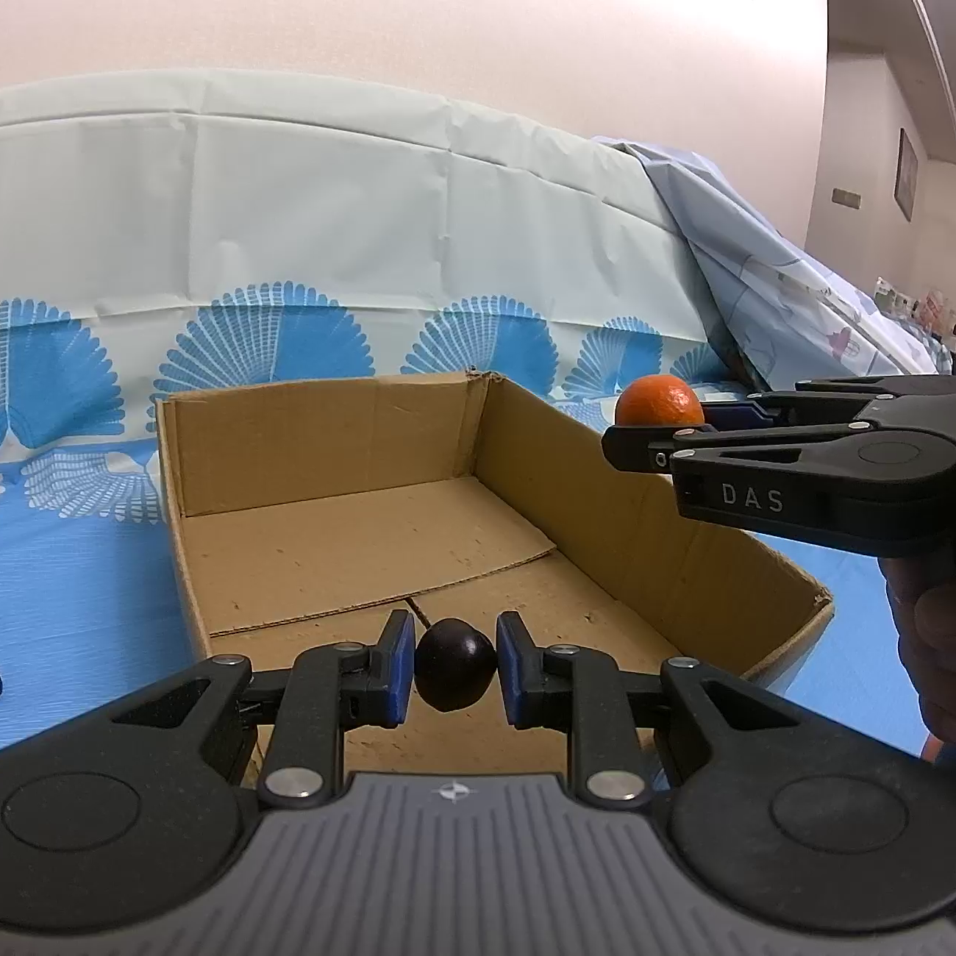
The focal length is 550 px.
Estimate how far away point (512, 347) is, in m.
0.75
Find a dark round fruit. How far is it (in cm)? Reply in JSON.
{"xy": [455, 665], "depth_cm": 13.7}
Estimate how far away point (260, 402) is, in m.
0.38
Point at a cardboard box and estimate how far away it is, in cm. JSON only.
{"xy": [336, 502], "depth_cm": 44.3}
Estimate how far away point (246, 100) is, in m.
0.45
